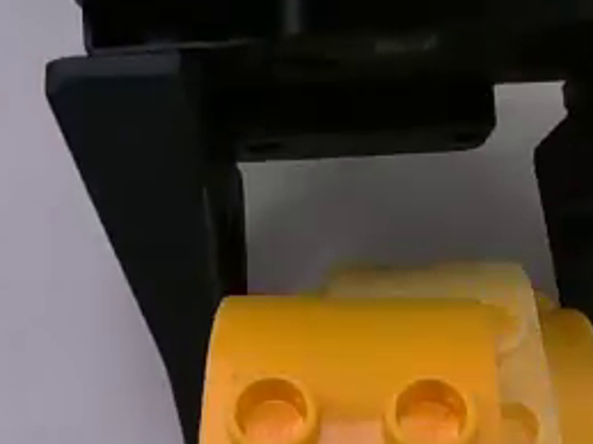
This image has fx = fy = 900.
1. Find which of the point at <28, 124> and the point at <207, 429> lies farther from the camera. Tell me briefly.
Looks like the point at <28, 124>.
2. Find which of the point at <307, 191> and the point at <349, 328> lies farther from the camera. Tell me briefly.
Looks like the point at <307, 191>.
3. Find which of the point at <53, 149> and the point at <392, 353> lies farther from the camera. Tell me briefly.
Looks like the point at <53, 149>.
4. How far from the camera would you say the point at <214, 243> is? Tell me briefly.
Around 12.5 centimeters.
